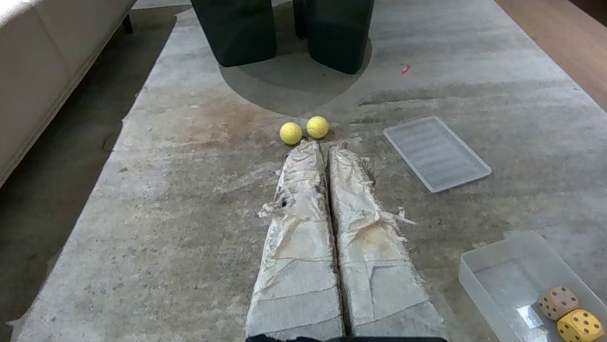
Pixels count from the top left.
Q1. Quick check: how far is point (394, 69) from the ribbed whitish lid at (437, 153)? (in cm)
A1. I get 47.2 cm.

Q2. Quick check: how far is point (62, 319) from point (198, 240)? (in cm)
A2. I get 33.4 cm.

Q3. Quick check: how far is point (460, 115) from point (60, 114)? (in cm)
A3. I get 140.0 cm.

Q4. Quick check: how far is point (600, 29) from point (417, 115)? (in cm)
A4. I get 95.5 cm.

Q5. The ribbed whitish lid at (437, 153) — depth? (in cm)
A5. That's 109.0 cm.

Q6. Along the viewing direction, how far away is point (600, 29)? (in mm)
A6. Close to 1545 mm.

